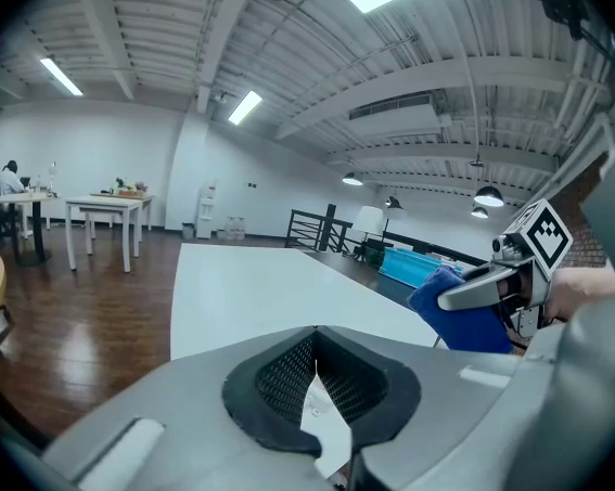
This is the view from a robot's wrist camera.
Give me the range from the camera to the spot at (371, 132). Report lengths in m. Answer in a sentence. From the viewpoint of this photo, the spot at (371, 132) is 2.33 metres away.
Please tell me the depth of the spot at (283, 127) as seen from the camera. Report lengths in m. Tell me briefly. The depth of the spot at (283, 127) is 3.08 metres.
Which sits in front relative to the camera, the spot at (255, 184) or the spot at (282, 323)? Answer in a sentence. The nearer to the camera, of the spot at (255, 184) and the spot at (282, 323), is the spot at (282, 323).
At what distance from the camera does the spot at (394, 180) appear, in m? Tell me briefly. The camera depth at the spot at (394, 180) is 4.38 metres.
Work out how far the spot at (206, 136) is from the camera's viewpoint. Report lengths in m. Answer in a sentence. The range from the camera to the spot at (206, 136) is 2.61 metres.
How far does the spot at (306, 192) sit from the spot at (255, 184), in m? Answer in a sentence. Taking depth into account, the spot at (255, 184) and the spot at (306, 192) are 1.42 metres apart.
